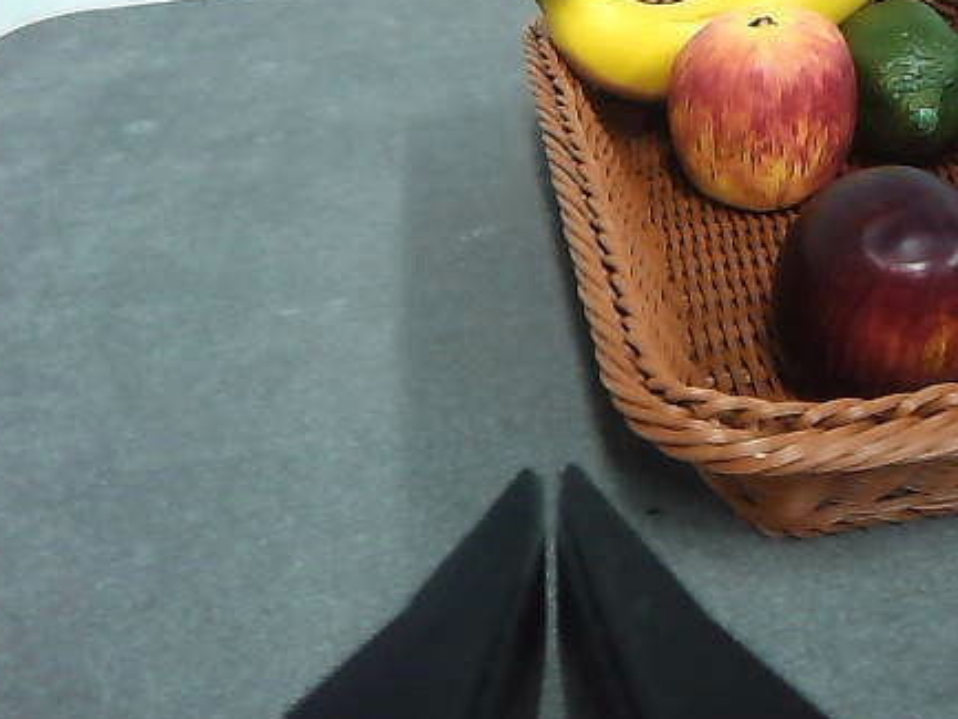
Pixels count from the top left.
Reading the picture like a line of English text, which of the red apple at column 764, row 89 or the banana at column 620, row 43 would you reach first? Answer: the banana
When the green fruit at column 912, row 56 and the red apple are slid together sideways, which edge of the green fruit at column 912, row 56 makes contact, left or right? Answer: left
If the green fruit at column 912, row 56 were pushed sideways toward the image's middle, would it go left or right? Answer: left
